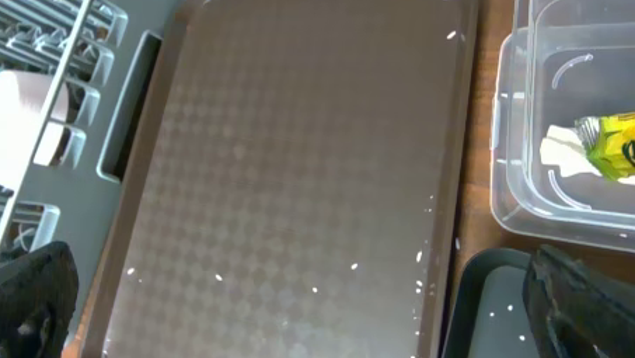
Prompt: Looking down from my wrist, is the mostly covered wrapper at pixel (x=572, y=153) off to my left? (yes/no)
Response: no

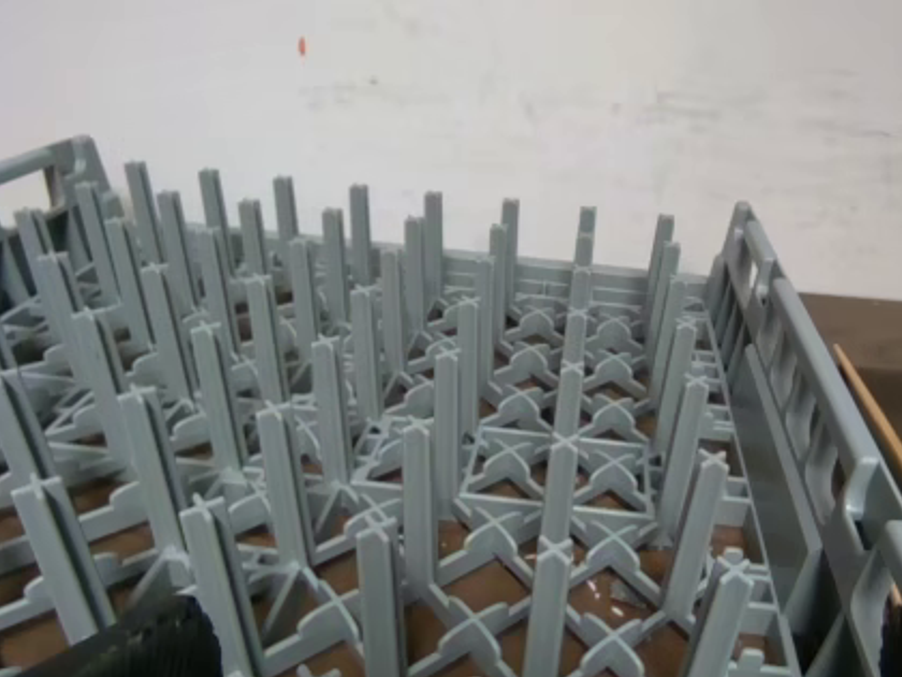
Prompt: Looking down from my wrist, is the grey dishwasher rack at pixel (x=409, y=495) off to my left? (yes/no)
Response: yes

